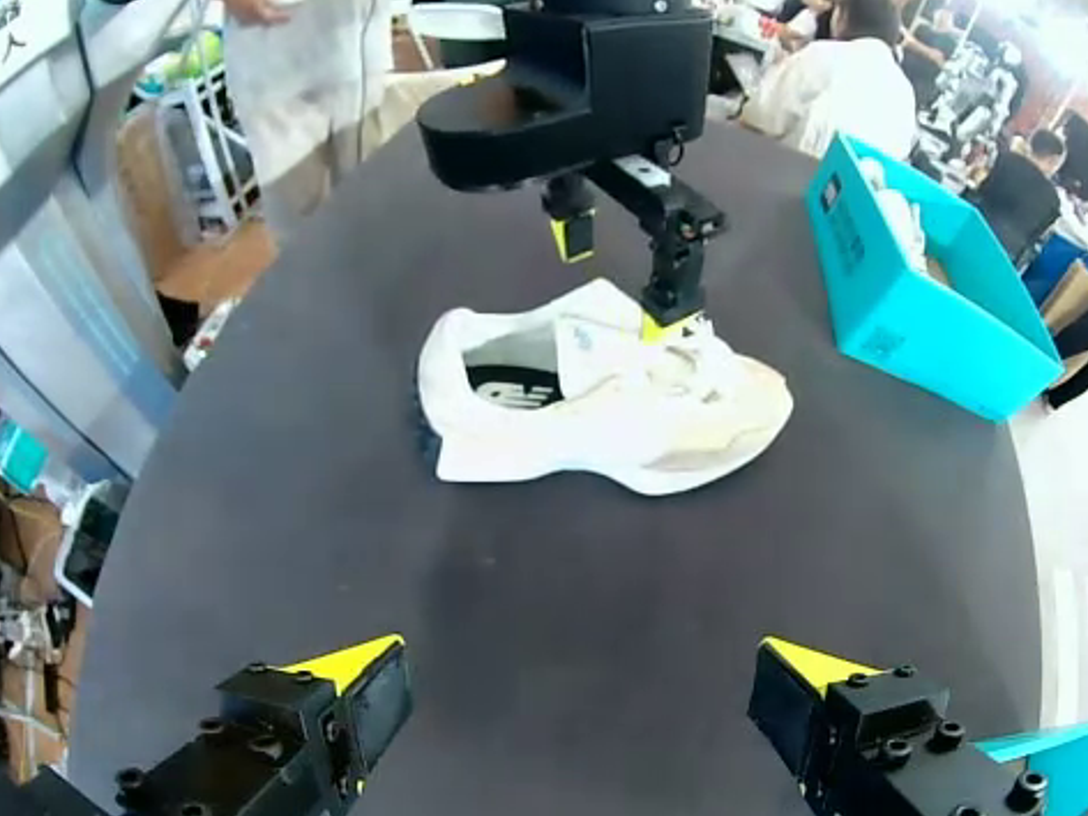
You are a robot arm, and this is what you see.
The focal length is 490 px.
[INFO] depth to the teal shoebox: 15.4 in
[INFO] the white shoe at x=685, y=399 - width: 5.1 in
